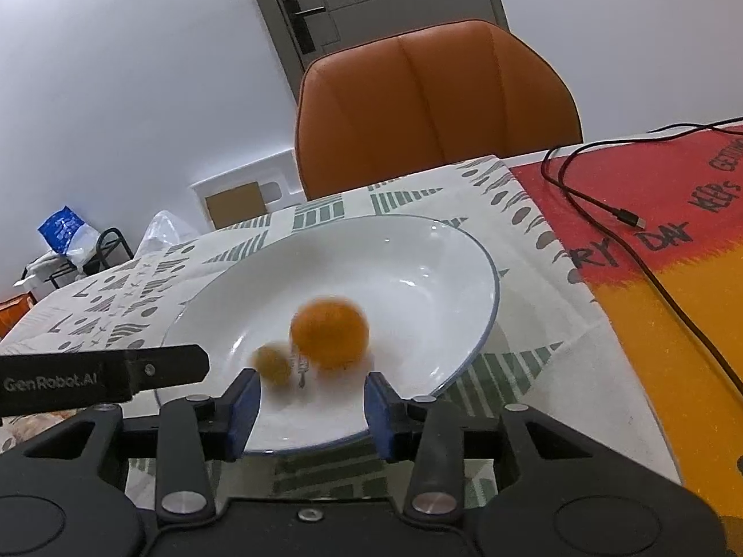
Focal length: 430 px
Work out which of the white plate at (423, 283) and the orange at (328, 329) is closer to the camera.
orange
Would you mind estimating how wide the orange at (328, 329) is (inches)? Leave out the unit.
1.6
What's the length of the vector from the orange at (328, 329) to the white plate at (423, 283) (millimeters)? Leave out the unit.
77
